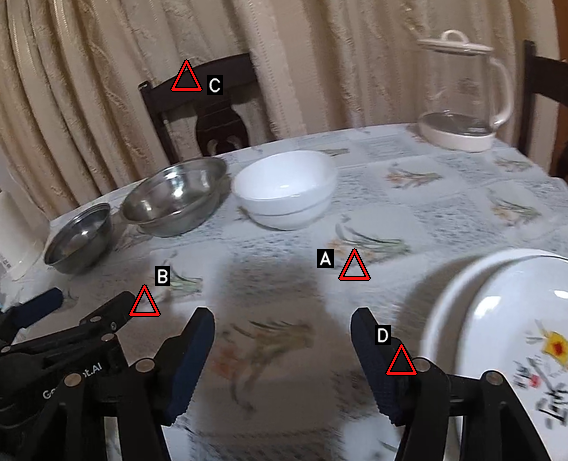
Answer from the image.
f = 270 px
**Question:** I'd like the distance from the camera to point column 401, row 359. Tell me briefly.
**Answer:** Depth: 7.4 centimeters.

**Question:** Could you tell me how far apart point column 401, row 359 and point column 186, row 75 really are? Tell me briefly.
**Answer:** About 79.0 centimeters.

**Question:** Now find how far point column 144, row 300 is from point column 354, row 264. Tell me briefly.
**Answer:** Roughly 21.6 centimeters.

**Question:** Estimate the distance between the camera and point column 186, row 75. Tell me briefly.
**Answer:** Approximately 62.2 centimeters.

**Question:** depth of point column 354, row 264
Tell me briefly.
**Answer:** 23.0 centimeters from the camera.

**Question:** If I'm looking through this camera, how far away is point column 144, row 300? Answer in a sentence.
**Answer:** The camera is 25.0 centimeters from point column 144, row 300.

